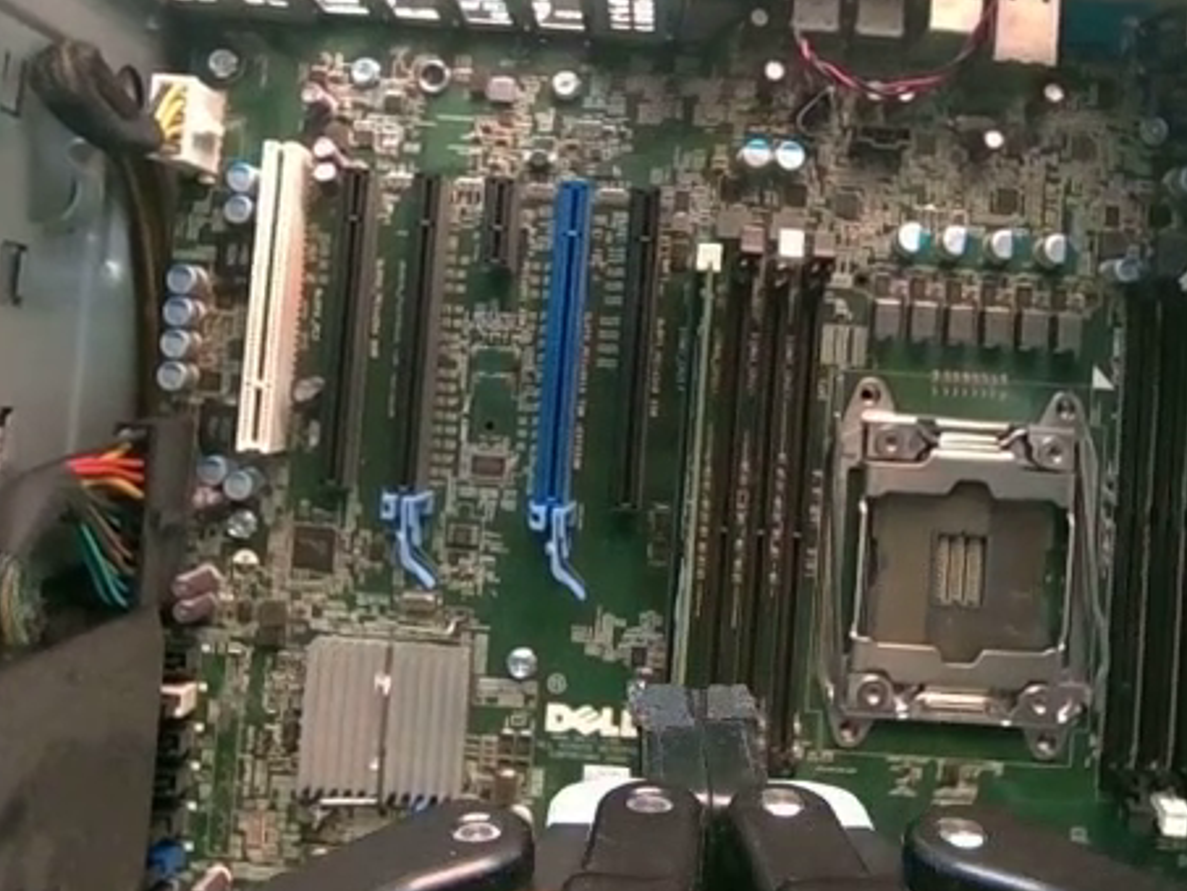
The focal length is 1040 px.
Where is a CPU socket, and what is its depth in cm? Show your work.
Pixel: (957, 549)
Edges: (953, 721), (964, 420)
Span in the image = sqrt((964 - 953)^2 + (721 - 420)^2) = 301 px
Actual span: about 8.4 cm
Distance = focal length * actual span / span in the image = 1040 * 8.4 / 301 = 29.0 cm
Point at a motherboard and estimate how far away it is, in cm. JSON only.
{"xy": [609, 373], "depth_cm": 29.6}
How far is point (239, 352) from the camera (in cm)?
29.6
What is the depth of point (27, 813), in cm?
21.2
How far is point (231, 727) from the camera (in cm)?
29.1
